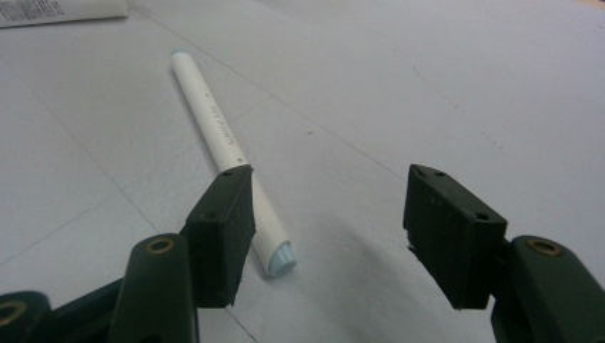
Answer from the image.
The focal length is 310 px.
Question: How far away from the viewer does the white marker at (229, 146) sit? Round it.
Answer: 5 in

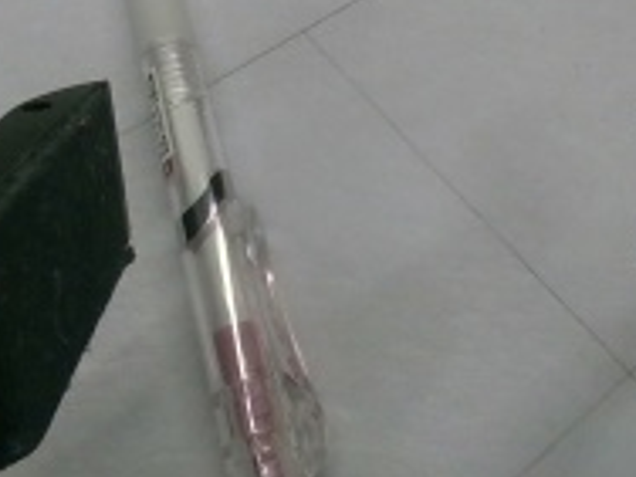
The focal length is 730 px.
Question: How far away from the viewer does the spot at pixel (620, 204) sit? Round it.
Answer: 5 in

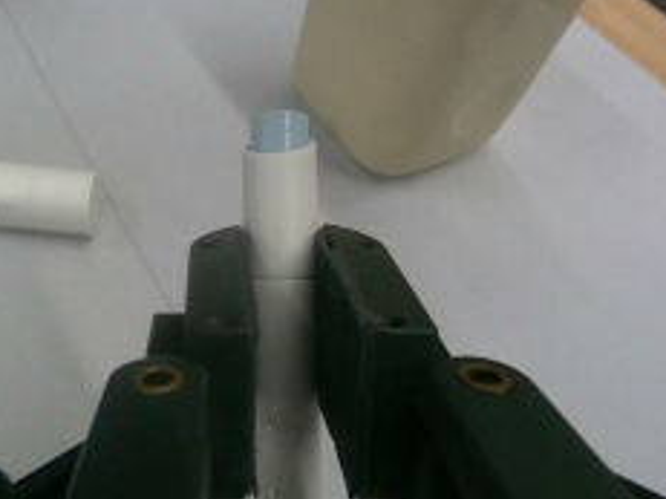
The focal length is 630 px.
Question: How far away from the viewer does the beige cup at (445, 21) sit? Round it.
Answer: 8 in

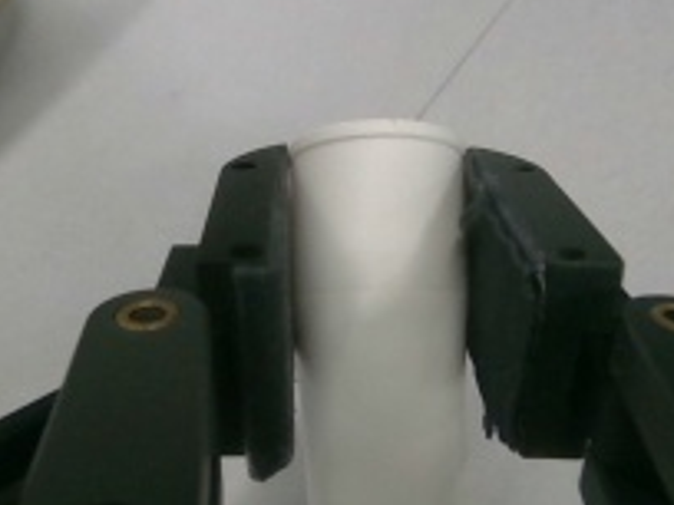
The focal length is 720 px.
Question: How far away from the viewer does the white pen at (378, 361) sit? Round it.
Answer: 4 in

